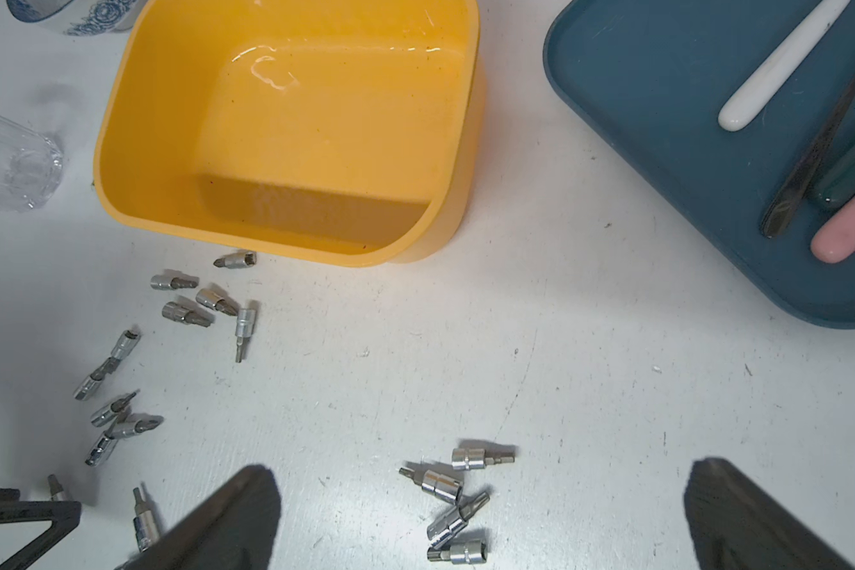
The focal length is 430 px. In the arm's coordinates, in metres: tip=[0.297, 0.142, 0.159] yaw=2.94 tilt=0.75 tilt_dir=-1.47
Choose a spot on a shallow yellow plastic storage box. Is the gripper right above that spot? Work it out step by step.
Shallow yellow plastic storage box: at (289, 136)
Spot straight below the gripper: (521, 395)
Offset right in the image: about -0.158 m
Offset up in the image: about 0.158 m
Image right, in the arm's axes = (cos(yaw), sin(yaw)) = (cos(2.94), sin(2.94)) = (-0.980, 0.200)
Image up, in the arm's axes = (-sin(yaw), cos(yaw)) = (-0.200, -0.980)
Move = offset right * image right + offset up * image up = -0.158 * (-0.980, 0.200) + 0.158 * (-0.200, -0.980) = (0.123, -0.186) m
Goal = tip + move = (0.297, 0.142) + (0.123, -0.186) = (0.420, -0.044) m
Distance to move = sqrt(0.123^2 + (-0.186)^2) = 0.223 m
Lined up (within 0.02 m)? 0.223 >= 0.02, so no
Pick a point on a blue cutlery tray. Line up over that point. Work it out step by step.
Blue cutlery tray: at (677, 20)
Spot straight below the gripper: (521, 395)
Offset right in the image: about 0.097 m
Offset up in the image: about 0.198 m
Image right, in the arm's axes = (cos(yaw), sin(yaw)) = (cos(2.94), sin(2.94)) = (-0.980, 0.200)
Image up, in the arm's axes = (-sin(yaw), cos(yaw)) = (-0.200, -0.980)
Move = offset right * image right + offset up * image up = 0.097 * (-0.980, 0.200) + 0.198 * (-0.200, -0.980) = (-0.135, -0.175) m
Goal = tip + move = (0.297, 0.142) + (-0.135, -0.175) = (0.162, -0.033) m
Distance to move = sqrt((-0.135)^2 + (-0.175)^2) = 0.221 m
Lined up already (within 0.02 m)? 0.221 >= 0.02, so no
